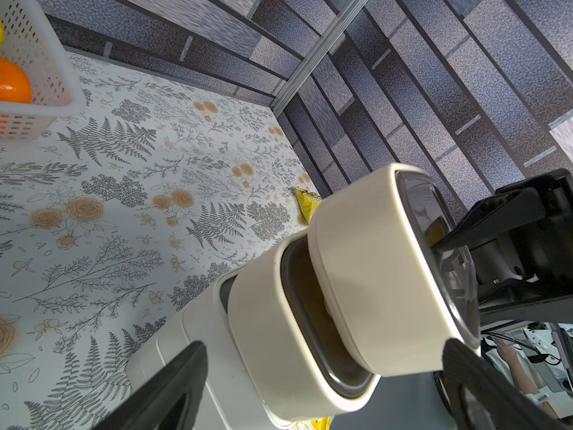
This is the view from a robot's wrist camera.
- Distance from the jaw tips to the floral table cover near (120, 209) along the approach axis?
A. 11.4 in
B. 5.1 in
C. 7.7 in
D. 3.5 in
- A.
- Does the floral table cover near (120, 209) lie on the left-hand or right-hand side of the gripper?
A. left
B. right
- A.
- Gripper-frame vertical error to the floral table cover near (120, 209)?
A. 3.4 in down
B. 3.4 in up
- A.
